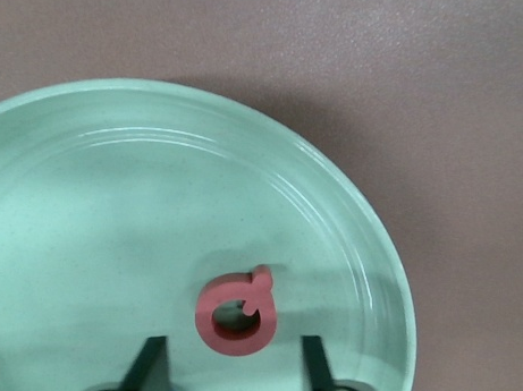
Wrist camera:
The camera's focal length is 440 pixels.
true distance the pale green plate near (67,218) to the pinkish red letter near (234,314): 7.4 cm.
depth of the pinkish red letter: 17.5 cm.
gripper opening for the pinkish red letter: 3.1 cm.
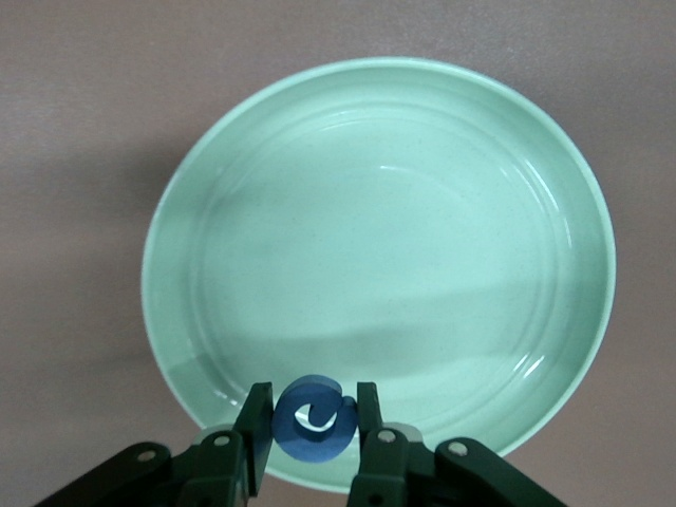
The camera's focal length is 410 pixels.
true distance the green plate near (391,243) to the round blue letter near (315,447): 9.0 cm.
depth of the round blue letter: 15.0 cm.
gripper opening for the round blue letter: 3.1 cm.
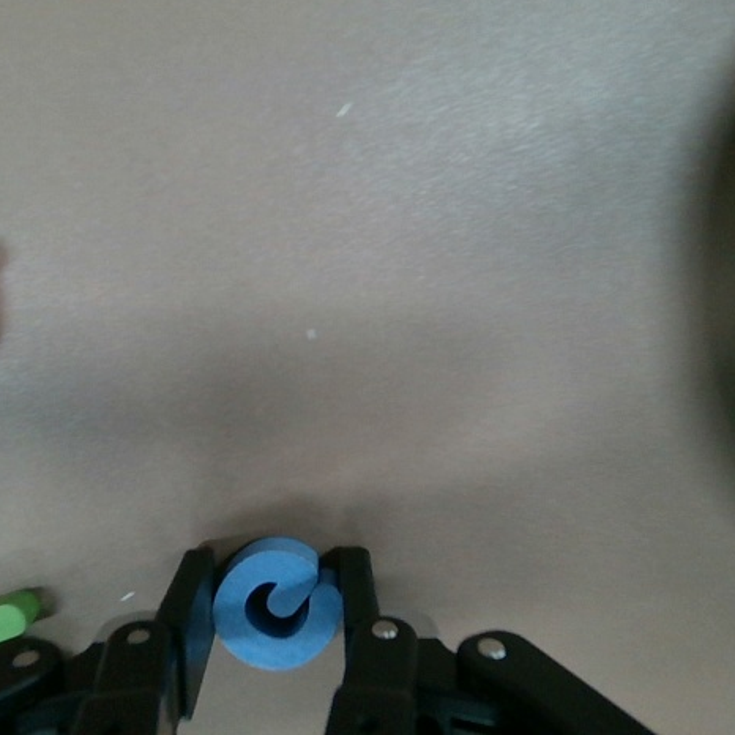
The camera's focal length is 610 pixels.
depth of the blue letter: 14.9 cm.
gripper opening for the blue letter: 3.1 cm.
